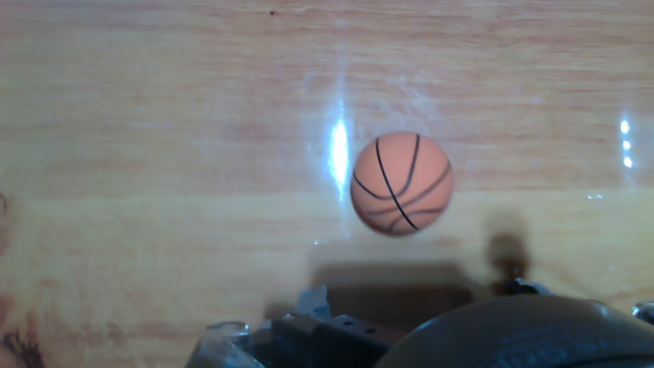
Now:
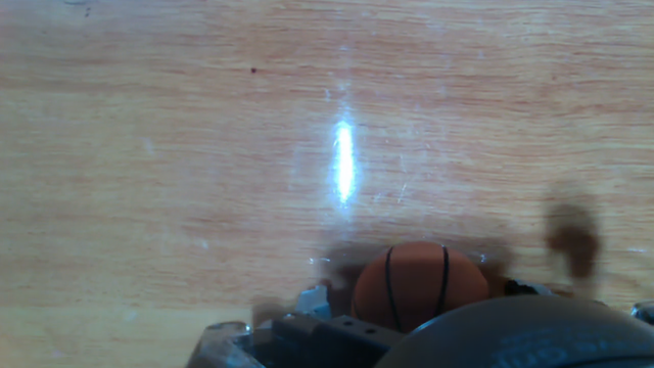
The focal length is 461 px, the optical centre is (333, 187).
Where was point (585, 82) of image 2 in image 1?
[521, 20]
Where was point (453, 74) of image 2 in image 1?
[423, 15]
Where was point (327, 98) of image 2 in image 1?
[329, 34]
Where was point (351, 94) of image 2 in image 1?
[347, 31]
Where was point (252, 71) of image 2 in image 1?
[271, 13]
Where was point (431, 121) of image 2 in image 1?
[408, 50]
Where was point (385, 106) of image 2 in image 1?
[373, 40]
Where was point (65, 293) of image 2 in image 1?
[130, 185]
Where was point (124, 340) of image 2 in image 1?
[177, 219]
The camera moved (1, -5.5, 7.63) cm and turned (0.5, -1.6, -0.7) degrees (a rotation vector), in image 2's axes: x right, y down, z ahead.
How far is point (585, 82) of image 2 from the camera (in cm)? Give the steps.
Same point in image 1: (521, 20)
Lens distortion: small
Without the rotation = (521, 20) rotated by (-0.5, 1.6, 0.7) degrees = (538, 25)
Shift in y = 25 - 82 = -57 px
Pixels from centre = 25 - 187 = -162 px
Depth = (focal length * move down - pixels from centre * move ahead) / shift = (461 * (-5.5) - (-162) * 7.63) / (-57) = (-2535.5 - (-1236.06)) / (-57) = -1299.44 / (-57) = 22.8 cm
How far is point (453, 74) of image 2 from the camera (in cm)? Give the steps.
Same point in image 1: (423, 15)
Lens distortion: small
Without the rotation = (423, 15) rotated by (-0.5, 1.6, 0.7) degrees = (438, 20)
Shift in y = 20 - 74 = -54 px
Pixels from centre = 20 - 187 = -167 px
Depth = (focal length * move down - pixels from centre * move ahead) / shift = (461 * (-5.5) - (-167) * 7.63) / (-54) = (-2535.5 - (-1274.21)) / (-54) = -1261.29 / (-54) = 23.4 cm
